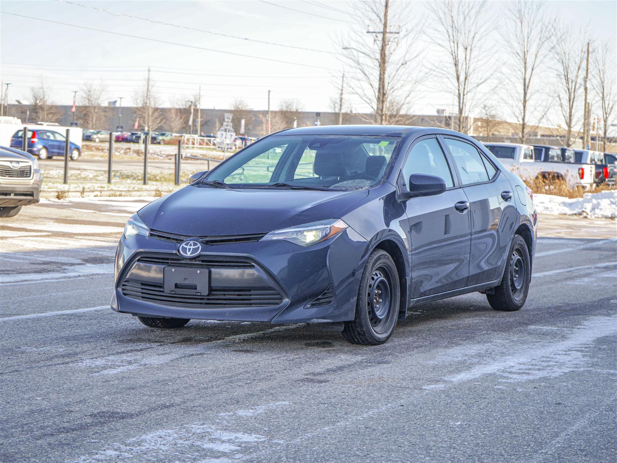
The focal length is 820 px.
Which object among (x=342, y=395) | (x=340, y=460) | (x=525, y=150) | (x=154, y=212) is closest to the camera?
(x=340, y=460)

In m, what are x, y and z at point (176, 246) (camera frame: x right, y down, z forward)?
(-0.85, 0.10, 5.29)

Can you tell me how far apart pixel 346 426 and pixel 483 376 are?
4.63ft

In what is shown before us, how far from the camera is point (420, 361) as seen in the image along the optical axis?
534cm

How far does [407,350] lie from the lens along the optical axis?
5.67m

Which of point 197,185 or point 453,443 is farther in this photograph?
point 197,185

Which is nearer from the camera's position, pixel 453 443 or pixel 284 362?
pixel 453 443

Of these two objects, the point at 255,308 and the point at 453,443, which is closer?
the point at 453,443

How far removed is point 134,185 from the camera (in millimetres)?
24797

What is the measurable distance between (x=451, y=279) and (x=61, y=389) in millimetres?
3302

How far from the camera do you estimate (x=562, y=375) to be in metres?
5.06

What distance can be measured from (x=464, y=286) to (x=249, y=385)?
2753 mm

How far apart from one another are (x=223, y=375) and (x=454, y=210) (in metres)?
2.62

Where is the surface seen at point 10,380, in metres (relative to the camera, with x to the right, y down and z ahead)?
(-1.64, 0.82, 4.52)

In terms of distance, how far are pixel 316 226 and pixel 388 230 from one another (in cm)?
63

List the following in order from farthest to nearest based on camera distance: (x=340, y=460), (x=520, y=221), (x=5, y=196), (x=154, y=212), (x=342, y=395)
(x=5, y=196), (x=520, y=221), (x=154, y=212), (x=342, y=395), (x=340, y=460)

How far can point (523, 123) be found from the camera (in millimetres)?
41781

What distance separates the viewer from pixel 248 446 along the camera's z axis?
3518 millimetres

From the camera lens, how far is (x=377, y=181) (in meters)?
5.95

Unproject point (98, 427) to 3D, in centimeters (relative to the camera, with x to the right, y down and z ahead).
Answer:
(-95, 89, 371)

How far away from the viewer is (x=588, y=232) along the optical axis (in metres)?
18.5

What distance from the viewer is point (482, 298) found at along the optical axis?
8.51 m

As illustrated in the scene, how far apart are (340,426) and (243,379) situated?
98 cm
